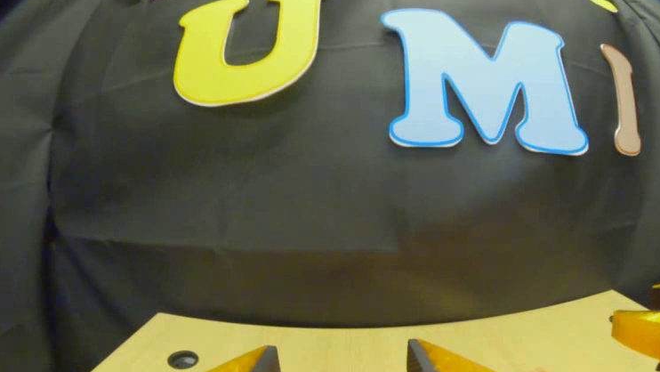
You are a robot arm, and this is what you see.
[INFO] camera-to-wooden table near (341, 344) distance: 40.5 cm
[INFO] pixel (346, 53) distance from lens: 46.6 cm
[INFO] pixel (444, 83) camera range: 44.0 cm
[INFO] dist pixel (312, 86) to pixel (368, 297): 43.3 cm
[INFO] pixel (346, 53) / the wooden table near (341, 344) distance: 57.6 cm
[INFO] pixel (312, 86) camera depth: 47.0 cm
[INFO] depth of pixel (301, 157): 47.2 cm
